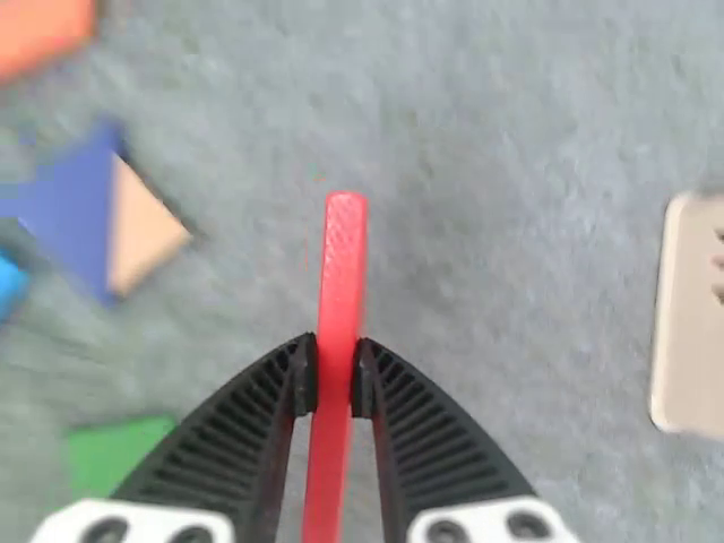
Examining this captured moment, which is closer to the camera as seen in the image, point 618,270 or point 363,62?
point 363,62

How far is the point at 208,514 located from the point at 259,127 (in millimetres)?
165

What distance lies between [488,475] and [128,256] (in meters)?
0.149

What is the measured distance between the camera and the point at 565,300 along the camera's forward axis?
0.908ft

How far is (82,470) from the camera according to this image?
176mm

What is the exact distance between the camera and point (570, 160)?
0.277 meters

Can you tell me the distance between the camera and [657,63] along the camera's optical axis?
0.995 feet

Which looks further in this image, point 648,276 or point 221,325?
point 648,276

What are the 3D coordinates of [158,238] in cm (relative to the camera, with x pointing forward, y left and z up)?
(18.6, 7.8, 1.2)

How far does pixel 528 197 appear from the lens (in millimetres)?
265

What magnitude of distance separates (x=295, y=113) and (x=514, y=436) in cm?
19.0

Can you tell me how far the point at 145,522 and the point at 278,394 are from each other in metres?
0.038

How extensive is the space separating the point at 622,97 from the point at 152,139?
0.251m

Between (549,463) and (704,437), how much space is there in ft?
0.419

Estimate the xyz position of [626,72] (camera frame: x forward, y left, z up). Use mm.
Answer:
(293, -145, 114)

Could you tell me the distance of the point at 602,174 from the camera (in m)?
0.287

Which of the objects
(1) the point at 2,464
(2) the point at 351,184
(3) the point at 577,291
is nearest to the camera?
(1) the point at 2,464

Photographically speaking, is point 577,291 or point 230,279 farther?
point 577,291

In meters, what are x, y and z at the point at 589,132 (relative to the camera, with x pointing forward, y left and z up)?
(0.282, -0.120, 0.077)

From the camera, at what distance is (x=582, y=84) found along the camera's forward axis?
0.279 m

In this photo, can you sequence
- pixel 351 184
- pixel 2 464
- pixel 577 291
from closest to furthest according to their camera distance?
1. pixel 2 464
2. pixel 351 184
3. pixel 577 291

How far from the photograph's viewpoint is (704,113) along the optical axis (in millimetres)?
321

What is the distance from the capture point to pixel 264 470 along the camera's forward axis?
0.280 ft
